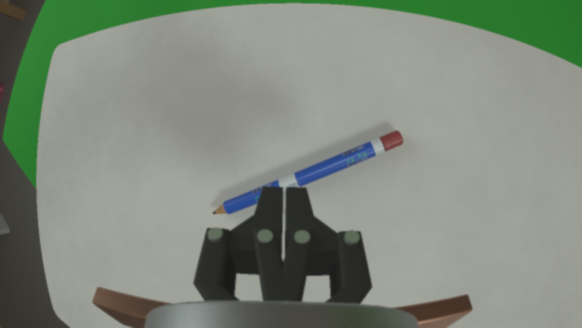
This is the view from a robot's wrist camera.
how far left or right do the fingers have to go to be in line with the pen 1.8 cm right.
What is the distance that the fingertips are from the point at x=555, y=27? 26.3 cm.
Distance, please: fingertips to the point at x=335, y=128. 7.7 cm.
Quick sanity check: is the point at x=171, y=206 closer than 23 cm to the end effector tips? Yes.
